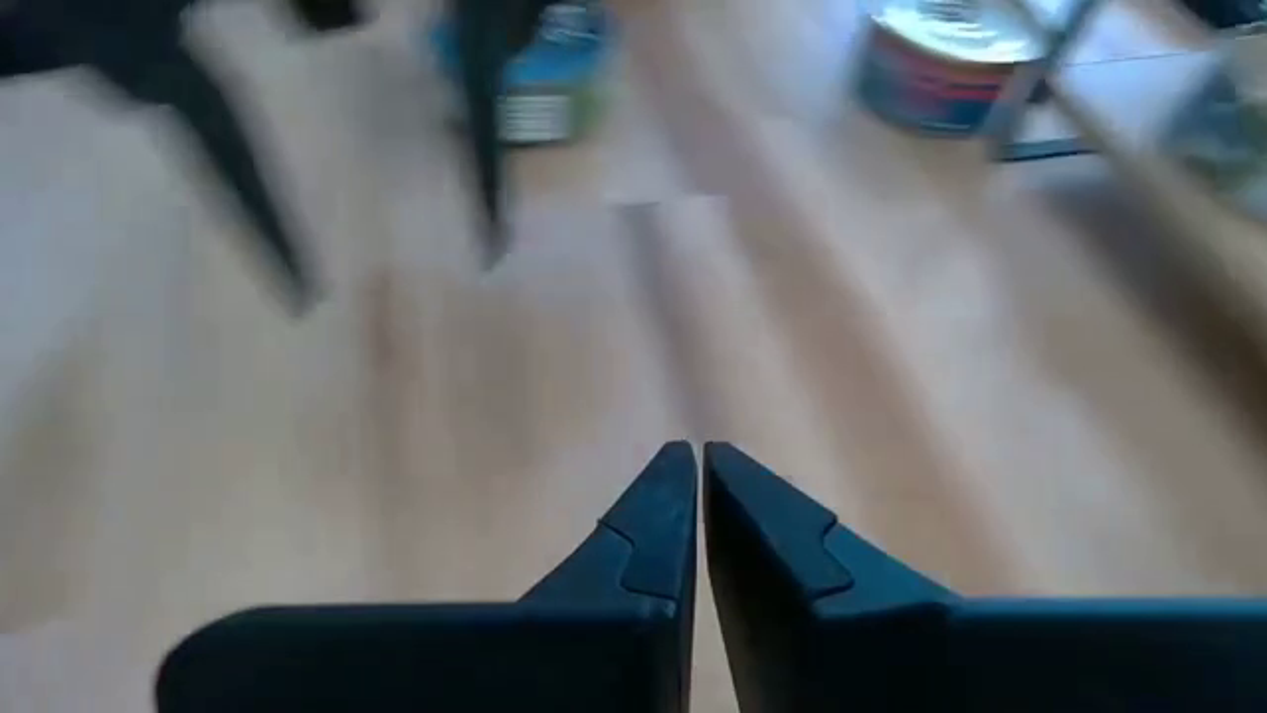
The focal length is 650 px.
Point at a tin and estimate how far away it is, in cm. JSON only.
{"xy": [947, 48], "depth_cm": 29.1}
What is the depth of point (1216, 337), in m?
0.260
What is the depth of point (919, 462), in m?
0.218
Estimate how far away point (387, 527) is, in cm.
19.1
